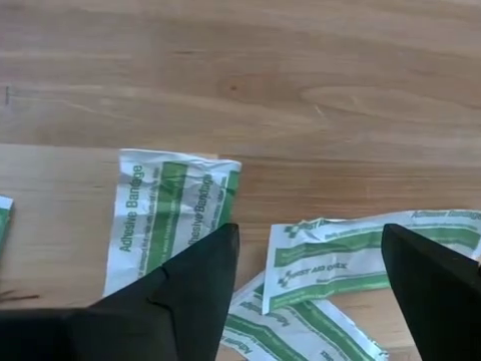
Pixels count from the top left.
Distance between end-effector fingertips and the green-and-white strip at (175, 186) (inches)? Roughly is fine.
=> 2 inches.
